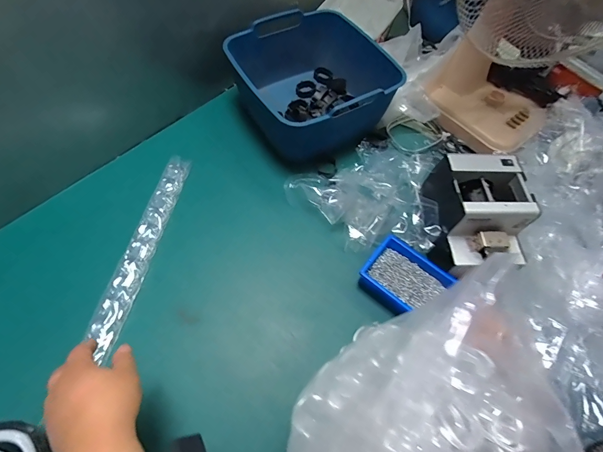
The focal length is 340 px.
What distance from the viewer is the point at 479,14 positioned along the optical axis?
0.55 meters

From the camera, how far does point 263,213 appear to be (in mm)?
653

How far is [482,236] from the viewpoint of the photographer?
0.53 m

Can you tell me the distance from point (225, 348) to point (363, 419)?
0.28m

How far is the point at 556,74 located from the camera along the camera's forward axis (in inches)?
30.70

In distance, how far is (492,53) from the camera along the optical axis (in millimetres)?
635

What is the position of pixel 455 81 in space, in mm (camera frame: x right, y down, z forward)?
(367, -345, 802)

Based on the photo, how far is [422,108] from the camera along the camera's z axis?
2.452ft

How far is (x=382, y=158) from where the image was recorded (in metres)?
0.69

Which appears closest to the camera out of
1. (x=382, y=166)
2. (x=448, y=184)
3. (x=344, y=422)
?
(x=344, y=422)

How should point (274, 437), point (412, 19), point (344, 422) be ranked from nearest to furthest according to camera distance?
1. point (344, 422)
2. point (274, 437)
3. point (412, 19)

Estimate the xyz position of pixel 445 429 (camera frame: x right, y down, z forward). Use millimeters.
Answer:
(134, 191, 313)

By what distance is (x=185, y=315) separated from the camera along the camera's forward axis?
55.6 cm

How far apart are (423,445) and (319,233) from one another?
0.38m

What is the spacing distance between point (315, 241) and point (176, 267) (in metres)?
0.26

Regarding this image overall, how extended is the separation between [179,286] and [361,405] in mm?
382

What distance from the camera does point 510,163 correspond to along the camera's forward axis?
1.817 feet

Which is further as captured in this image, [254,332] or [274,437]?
[254,332]

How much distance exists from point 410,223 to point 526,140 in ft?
1.07

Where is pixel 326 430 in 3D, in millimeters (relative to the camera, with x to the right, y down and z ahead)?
(23, 192, 313)

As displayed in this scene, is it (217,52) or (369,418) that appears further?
(217,52)

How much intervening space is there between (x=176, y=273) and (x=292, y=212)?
0.24 meters

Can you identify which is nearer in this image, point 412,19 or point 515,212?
point 515,212
